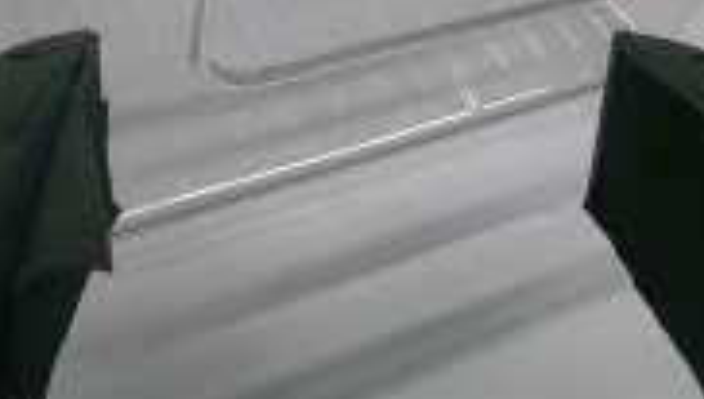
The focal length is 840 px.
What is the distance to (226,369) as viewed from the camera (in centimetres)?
14.5

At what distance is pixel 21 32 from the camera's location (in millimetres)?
92

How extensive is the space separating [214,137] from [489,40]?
0.070 m

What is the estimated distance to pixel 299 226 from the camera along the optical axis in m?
0.161

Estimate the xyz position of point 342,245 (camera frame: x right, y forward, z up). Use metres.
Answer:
(-0.002, 0.162, -0.009)

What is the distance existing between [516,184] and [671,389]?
1.93 inches

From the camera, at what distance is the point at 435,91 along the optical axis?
183 mm

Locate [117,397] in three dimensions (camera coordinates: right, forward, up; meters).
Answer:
(-0.039, 0.138, -0.032)

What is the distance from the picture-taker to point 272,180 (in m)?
0.164

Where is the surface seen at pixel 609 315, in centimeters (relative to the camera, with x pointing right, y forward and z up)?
(5.0, 16.7, -2.2)

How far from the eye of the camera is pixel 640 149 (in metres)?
0.105

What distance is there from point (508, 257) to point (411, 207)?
0.070 ft

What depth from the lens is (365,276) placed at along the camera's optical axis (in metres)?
0.159

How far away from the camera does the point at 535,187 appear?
17.9 cm

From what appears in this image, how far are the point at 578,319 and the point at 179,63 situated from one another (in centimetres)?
9.2

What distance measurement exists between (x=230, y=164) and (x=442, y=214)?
44 mm

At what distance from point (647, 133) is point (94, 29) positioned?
6.8cm

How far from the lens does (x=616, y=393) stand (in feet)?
0.521
